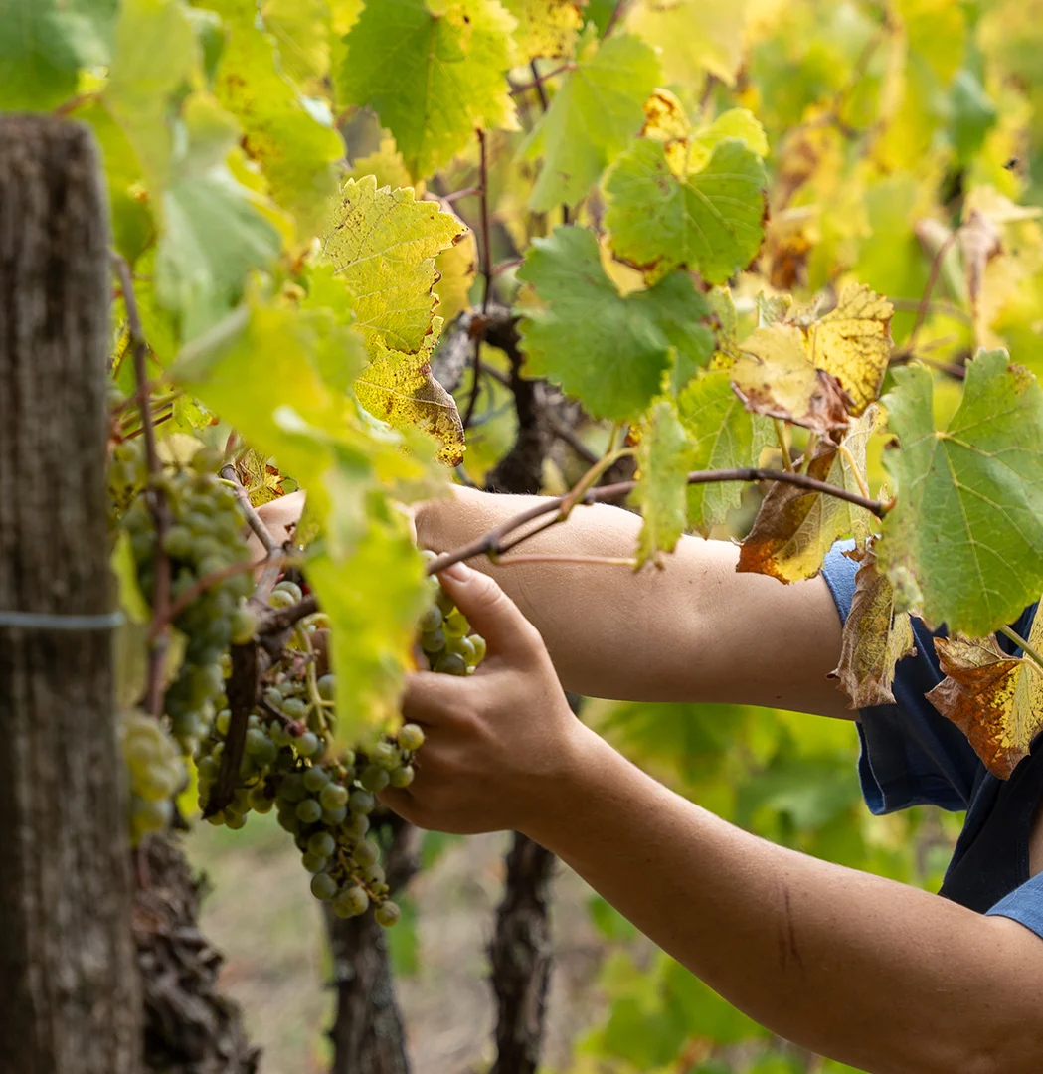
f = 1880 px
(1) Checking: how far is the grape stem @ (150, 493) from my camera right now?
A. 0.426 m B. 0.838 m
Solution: B. 0.838 m
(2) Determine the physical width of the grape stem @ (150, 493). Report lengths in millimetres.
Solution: 6 mm
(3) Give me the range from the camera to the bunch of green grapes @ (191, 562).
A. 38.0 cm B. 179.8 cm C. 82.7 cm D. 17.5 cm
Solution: C. 82.7 cm
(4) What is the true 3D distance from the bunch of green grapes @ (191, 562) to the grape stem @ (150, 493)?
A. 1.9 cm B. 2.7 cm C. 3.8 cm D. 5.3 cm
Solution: C. 3.8 cm
